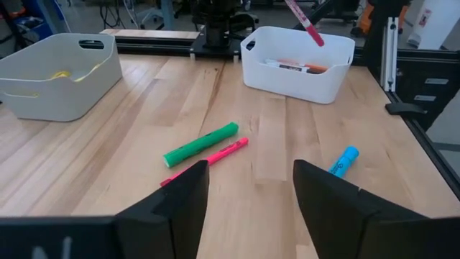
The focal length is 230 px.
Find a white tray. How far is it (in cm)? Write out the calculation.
Location: (298, 79)
Opposite edges: (241, 52), (346, 72)
Size in the image = √((346 − 241)² + (72 − 52)²) = 107 px
Physical size ≈ 18.4 cm
Distance = focal length × physical size / size in the image = 230 × 18.4 / 107 = 39.6 cm
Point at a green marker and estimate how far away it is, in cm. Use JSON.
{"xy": [200, 144], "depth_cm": 32.8}
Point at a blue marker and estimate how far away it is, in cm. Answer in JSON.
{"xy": [345, 161], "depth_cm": 29.9}
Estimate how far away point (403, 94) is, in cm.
55.8
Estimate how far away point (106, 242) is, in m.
0.035
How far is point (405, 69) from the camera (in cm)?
52.5
